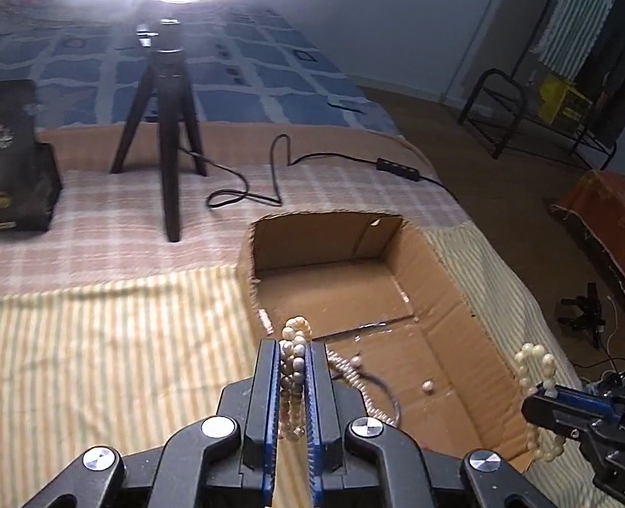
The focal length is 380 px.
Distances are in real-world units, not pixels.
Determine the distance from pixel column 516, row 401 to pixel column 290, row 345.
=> 235 mm
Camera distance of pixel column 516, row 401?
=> 258 mm
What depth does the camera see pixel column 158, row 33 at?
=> 259 mm
